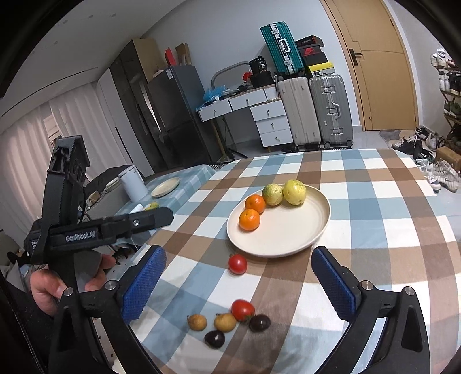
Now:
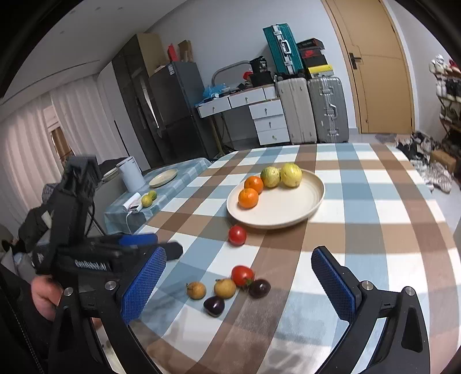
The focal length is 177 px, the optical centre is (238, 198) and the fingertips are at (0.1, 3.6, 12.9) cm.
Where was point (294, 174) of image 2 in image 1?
[298, 193]
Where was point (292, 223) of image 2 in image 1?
[294, 252]
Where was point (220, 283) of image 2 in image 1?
[220, 319]
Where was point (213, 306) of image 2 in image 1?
[214, 339]
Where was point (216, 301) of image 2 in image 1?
[217, 334]
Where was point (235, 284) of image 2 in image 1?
[235, 319]
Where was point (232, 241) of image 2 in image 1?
[233, 270]
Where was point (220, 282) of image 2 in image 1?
[220, 317]
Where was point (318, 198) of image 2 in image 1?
[324, 221]
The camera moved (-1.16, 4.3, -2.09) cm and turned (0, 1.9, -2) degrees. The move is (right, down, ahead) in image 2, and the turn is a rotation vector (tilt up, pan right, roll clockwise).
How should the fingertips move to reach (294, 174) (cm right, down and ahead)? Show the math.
Same point in image 1: (298, 193)
Lens distortion: small
Corrected for the turn = (298, 193) rotated by (0, -1.9, 2) degrees = (292, 195)
Disparity in y = 195 - 174 = 21 px
Pixels from centre = 195 - 198 = -3 px
Depth = (focal length × move down - pixels from centre × move ahead) / disparity = (177 × 4.3 - (-3) × (-2.09)) / 21 = (761.1 - 6.27) / 21 = 754.83 / 21 = 35.9 cm
Right of the camera ≈ 11.9 cm
Down from the camera ≈ -5.1 cm
From the fingertips = (right, down, depth) - fingertips = (11.9, -5.1, 35.9) - (0.1, 3.6, 12.9) = (11.8, -8.7, 23.0) cm
Would closing now pinch that exact spot? no
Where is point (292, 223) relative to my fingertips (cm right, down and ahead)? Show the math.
Same point in image 1: (294, 252)
Lens distortion: too large to triangulate
Depth by eye ≈ 27.1 cm
Right of the camera ≈ 8.5 cm
Down from the camera ≈ 3.9 cm
From the fingertips = (right, down, depth) - fingertips = (8.5, 3.9, 27.1) - (0.1, 3.6, 12.9) = (8.4, 0.3, 14.2) cm
Would closing now pinch that exact spot? no
